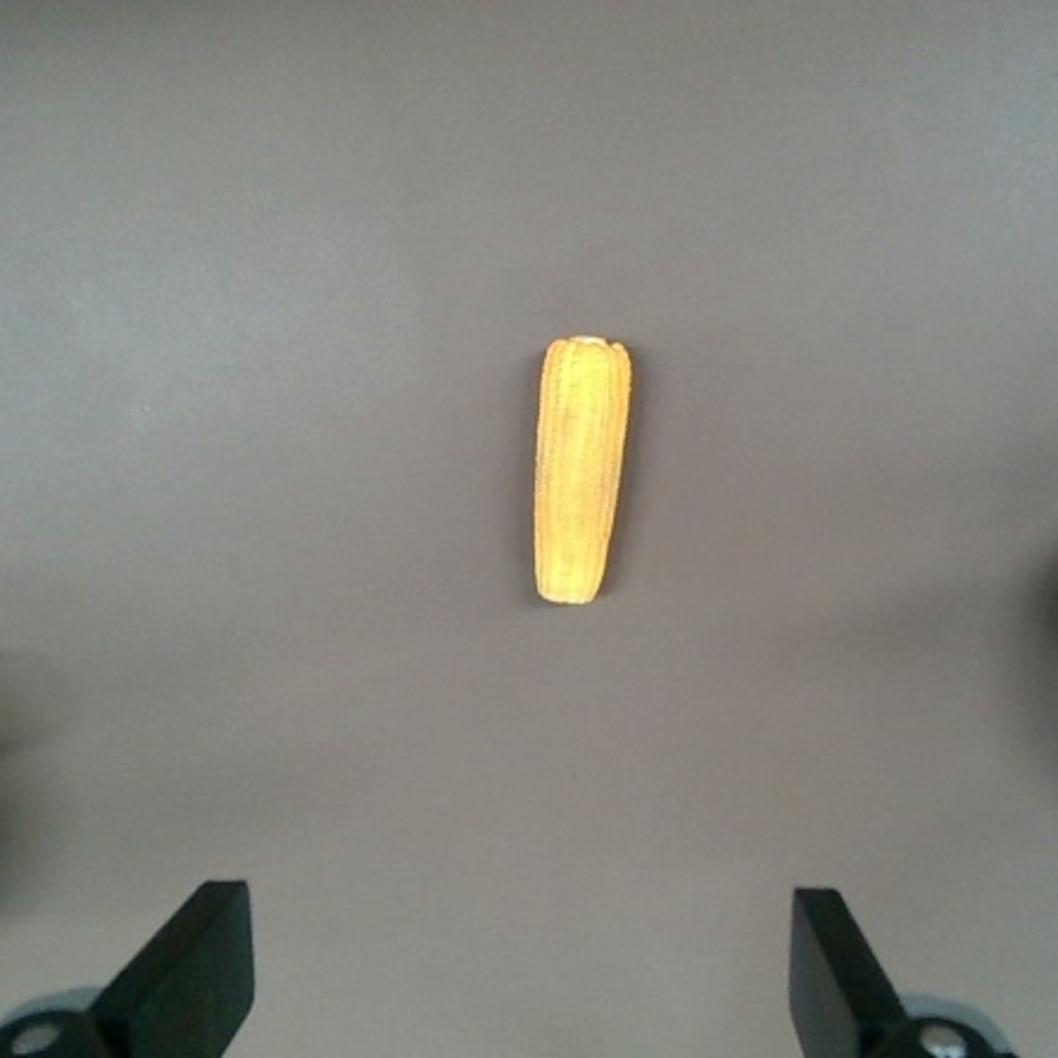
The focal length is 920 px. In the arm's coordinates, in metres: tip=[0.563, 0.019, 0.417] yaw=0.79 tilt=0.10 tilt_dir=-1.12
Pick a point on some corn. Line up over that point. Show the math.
Corn: pixel (586, 467)
Where the gripper would land: (586, 541)
Error right in the picture ≈ 0.001 m
Error up in the picture ≈ 0.045 m
Picture right, in the arm's axes = (cos(yaw), sin(yaw)) = (cos(0.79), sin(0.79)) = (0.704, 0.710)
Picture up, in the arm's axes = (-sin(yaw), cos(yaw)) = (-0.710, 0.704)
Move = error right × picture right + error up × picture up = 0.001 × (0.704, 0.710) + 0.045 × (-0.710, 0.704) = (-0.031, 0.032) m
New position = tip + move = (0.563, 0.019) + (-0.031, 0.032) = (0.532, 0.051) m
Length of the move = √((-0.031)² + 0.032²) = 0.045 m
Already lined up (within 0.02 m)? 0.045 ≥ 0.02, so no
